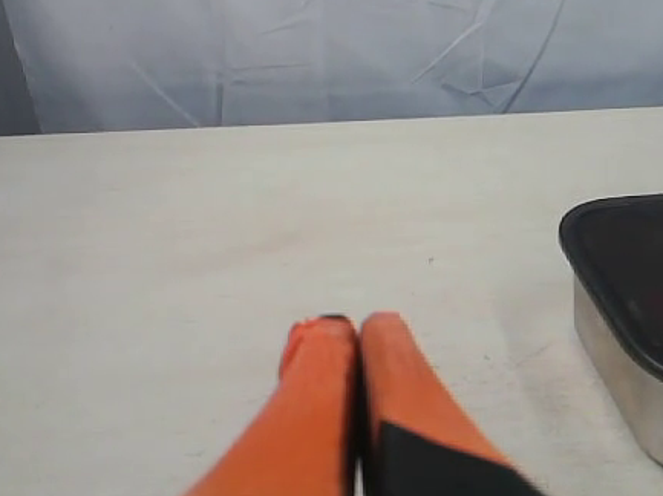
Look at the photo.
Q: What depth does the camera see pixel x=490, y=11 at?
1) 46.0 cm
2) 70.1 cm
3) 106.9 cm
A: 2) 70.1 cm
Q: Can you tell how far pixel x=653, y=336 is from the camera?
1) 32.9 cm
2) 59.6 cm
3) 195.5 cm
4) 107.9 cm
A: 1) 32.9 cm
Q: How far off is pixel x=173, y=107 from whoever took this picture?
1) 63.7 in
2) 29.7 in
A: 2) 29.7 in
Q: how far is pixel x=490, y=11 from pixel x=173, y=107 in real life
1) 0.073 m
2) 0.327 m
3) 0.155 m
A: 2) 0.327 m
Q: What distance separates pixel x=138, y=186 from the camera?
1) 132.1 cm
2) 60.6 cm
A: 2) 60.6 cm
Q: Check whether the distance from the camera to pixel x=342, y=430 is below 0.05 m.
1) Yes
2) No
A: 2) No
